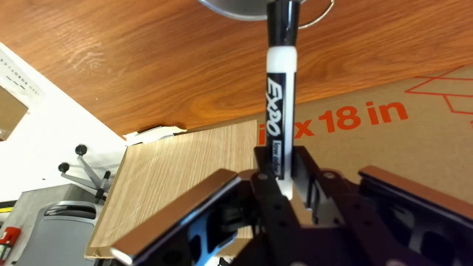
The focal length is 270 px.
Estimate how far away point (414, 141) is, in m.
0.26
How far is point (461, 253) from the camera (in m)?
0.09
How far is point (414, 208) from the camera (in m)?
0.10
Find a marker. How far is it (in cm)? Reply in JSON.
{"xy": [281, 106], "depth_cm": 15.1}
